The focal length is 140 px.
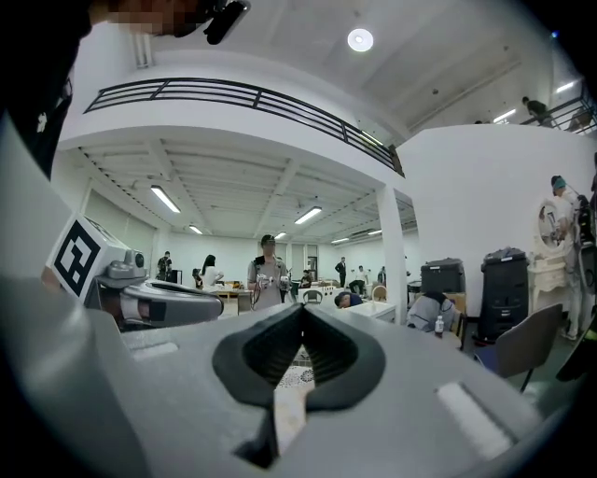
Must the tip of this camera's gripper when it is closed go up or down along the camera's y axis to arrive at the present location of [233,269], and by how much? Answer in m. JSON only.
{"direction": "down", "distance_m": 1.325}

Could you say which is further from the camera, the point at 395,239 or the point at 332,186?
the point at 332,186

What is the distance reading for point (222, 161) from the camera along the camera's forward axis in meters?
1.78

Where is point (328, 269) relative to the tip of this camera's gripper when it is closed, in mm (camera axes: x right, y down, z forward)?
(1105, 1402, 5568)

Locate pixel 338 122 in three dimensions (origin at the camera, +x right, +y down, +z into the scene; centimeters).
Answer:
(66.3, -207.6, 216.5)

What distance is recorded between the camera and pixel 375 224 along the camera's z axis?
4.66m

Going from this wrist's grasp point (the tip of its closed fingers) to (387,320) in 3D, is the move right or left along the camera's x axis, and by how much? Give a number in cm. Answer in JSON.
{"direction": "right", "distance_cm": 114.1}

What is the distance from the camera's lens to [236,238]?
5388 millimetres

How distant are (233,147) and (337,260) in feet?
17.54

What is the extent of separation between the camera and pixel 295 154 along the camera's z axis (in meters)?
1.48

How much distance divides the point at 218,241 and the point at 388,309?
5.76 m

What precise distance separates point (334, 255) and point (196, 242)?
5.66 metres

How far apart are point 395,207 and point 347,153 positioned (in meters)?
1.11

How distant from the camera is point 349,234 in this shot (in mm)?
5351

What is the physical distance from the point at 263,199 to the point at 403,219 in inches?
177.53

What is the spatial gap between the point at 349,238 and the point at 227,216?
4.44 m

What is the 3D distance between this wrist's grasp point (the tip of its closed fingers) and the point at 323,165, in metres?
1.85

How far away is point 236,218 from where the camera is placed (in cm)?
401.8

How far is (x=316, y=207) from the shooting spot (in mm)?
2820

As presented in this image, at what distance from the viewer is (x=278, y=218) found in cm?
420.0

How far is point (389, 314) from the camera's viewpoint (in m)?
1.55

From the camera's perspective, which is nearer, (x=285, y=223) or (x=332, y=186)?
(x=332, y=186)

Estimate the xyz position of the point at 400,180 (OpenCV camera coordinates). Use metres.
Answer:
(1.895, -1.037, 2.290)

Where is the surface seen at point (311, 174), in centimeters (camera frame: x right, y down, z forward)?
(14.3, -99.5, 220.5)

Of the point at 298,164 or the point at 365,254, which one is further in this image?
the point at 365,254

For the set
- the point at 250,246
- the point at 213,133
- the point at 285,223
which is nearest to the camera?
the point at 213,133

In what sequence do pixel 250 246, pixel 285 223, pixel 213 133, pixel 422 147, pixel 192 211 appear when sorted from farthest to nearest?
1. pixel 250 246
2. pixel 285 223
3. pixel 192 211
4. pixel 422 147
5. pixel 213 133
